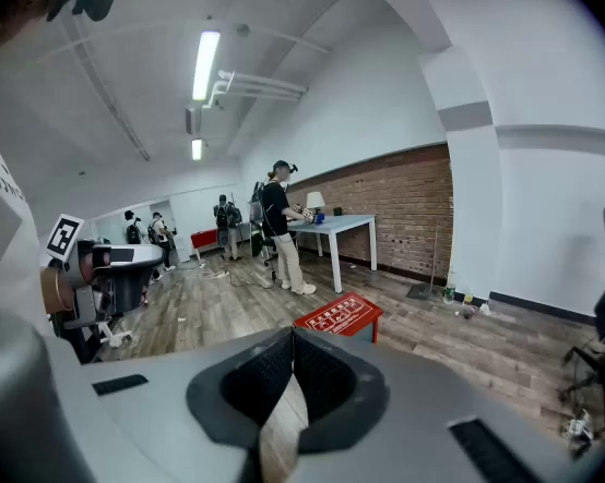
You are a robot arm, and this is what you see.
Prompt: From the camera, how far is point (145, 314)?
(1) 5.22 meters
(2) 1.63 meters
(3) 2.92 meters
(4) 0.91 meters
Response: 2

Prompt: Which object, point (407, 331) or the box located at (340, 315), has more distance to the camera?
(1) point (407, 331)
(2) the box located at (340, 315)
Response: 1

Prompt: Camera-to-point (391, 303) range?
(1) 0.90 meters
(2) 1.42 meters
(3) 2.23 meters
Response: 2

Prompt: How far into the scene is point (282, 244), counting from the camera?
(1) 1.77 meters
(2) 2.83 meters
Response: 1

